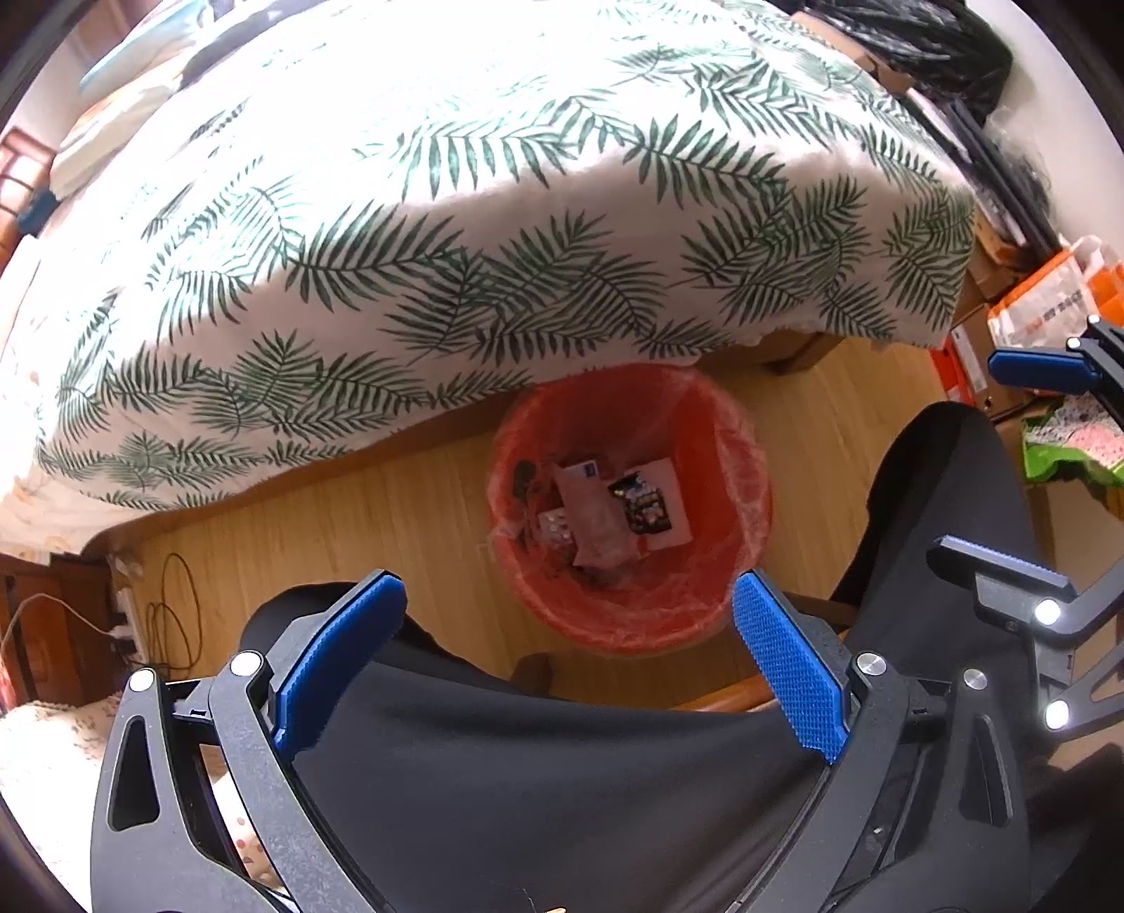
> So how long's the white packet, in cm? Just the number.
16.1
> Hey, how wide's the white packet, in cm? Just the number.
7.9
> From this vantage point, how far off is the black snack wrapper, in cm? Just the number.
59.5
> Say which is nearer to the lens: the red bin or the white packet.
red bin
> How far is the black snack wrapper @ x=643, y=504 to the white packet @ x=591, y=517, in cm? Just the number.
7.6
